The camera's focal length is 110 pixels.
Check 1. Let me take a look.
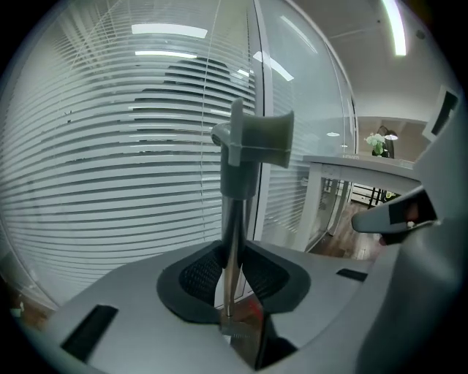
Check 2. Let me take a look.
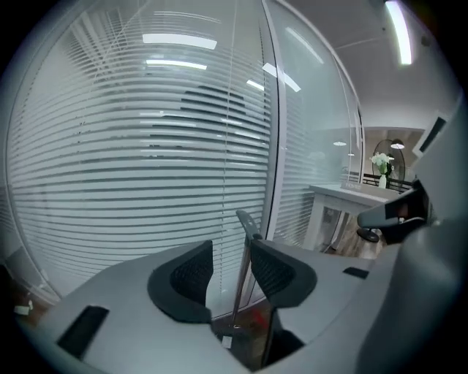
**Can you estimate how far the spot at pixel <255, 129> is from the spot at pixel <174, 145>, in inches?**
8.5 inches

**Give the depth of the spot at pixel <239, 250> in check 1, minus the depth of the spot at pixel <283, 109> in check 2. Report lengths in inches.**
-8.7 inches

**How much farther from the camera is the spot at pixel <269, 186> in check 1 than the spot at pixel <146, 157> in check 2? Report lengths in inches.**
6.2 inches

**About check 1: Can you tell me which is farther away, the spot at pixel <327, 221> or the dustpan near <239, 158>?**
the spot at pixel <327, 221>

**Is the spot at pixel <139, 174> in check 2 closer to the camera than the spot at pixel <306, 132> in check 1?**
yes

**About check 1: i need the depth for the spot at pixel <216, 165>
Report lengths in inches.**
10.1 inches

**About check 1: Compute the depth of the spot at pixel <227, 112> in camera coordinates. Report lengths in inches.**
9.3 inches

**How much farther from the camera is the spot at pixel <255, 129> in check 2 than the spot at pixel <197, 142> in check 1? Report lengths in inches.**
2.7 inches

